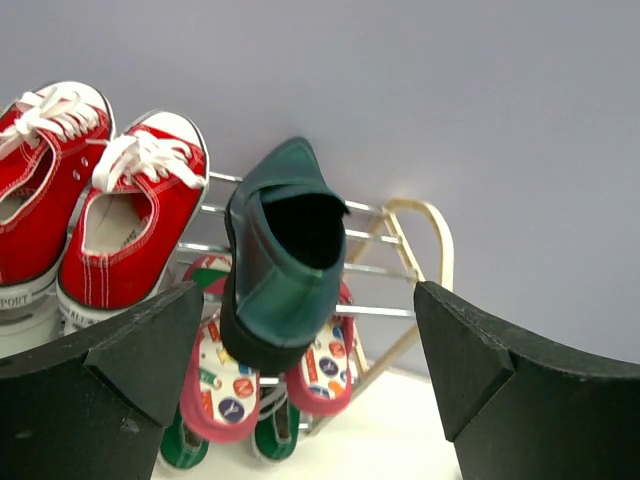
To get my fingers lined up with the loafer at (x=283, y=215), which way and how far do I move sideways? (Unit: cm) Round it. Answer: Roughly 3 cm left for the loafer at (x=283, y=215).
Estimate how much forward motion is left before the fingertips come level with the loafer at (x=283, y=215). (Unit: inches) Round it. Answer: Estimated 6 in.
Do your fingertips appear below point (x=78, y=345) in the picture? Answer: No.
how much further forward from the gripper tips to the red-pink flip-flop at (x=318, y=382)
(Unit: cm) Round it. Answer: Something like 8 cm.
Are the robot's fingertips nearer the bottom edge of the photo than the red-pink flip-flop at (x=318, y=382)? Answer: No.
